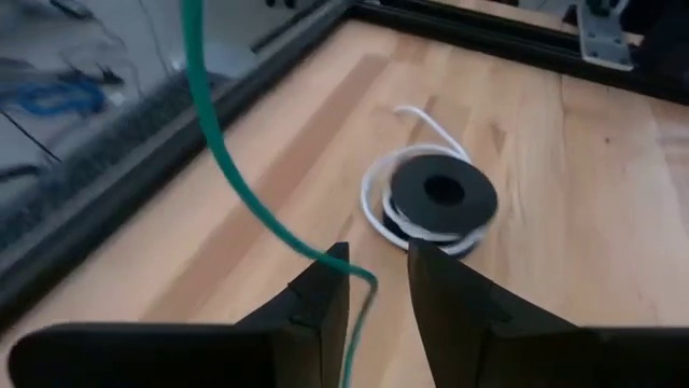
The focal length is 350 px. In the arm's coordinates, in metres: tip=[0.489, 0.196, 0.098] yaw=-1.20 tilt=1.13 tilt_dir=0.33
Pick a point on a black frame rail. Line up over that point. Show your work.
Black frame rail: pixel (515, 41)
Where the gripper would land: (350, 366)
Gap right in the picture: about 0.192 m
Gap up in the picture: about 0.353 m
Picture right, in the arm's axes = (cos(yaw), sin(yaw)) = (cos(-1.20), sin(-1.20)) = (0.362, -0.932)
Picture up, in the arm's axes = (-sin(yaw), cos(yaw)) = (0.932, 0.362)
Move = gap right * picture right + gap up * picture up = 0.192 * (0.362, -0.932) + 0.353 * (0.932, 0.362) = (0.399, -0.051) m
Target = tip + move = (0.489, 0.196) + (0.399, -0.051) = (0.888, 0.145) m
Distance to move = sqrt(0.399^2 + (-0.051)^2) = 0.402 m
Lined up already (within 0.02 m)? 0.402 >= 0.02, so no
